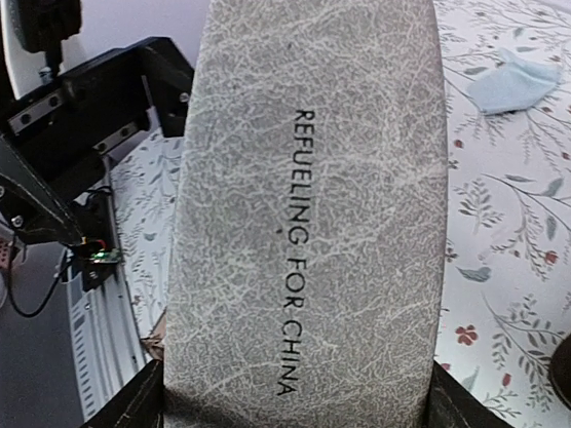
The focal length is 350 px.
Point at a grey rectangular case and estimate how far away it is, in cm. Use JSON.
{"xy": [309, 235], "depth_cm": 7.5}
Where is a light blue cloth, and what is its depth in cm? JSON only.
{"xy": [520, 83], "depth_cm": 30.2}
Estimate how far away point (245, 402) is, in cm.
7.1
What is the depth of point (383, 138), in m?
0.076
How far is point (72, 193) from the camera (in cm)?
18.0
